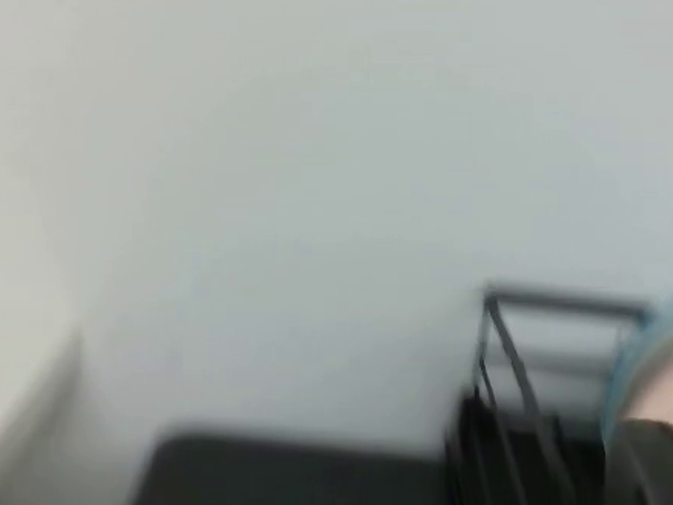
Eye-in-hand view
**Who's closer to the camera, the spot at pixel (235,3) or the spot at pixel (384,358)?**
That's the spot at pixel (235,3).

**does the spot at pixel (205,134) sit further than 30 cm away from the lens
(yes/no)**
Yes

**distance from camera to the spot at pixel (308,143)?**
Approximately 64.5 cm.

**Depth reading at the spot at pixel (391,476)?**
It's about 69.4 cm away.

**Distance of the spot at pixel (607,149) from the lens?**
About 64.8 cm from the camera.

**Calculate the distance from the spot at pixel (607,149) to the spot at pixel (391,476).**
Approximately 28.4 cm.

**the depth at the spot at pixel (120,269)?**
Approximately 67.8 cm.

**In three-dimensional space, how far apart are the spot at pixel (308,143) and the spot at pixel (235,3)?**
roughly 10.5 cm

